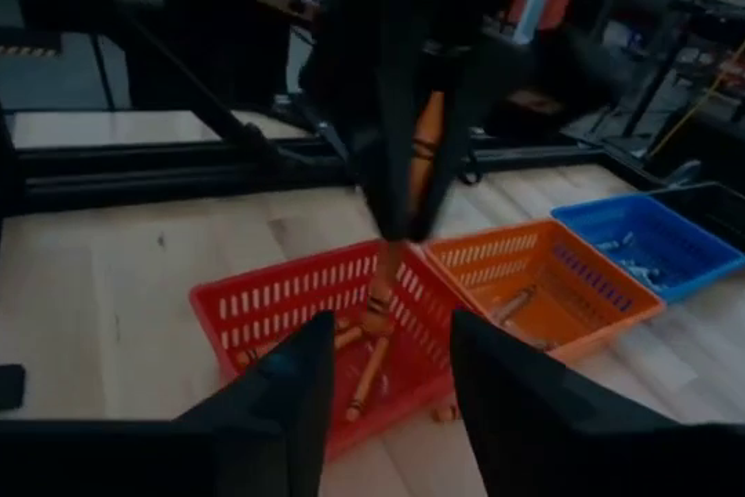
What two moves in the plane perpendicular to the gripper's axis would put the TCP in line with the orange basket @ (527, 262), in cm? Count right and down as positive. 14.8, 9.5
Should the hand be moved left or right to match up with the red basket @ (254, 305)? left
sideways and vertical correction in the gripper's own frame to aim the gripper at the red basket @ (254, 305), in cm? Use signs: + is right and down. -7.0, 7.4
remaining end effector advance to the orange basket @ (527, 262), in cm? 27.3
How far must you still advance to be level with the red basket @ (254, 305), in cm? 15.1
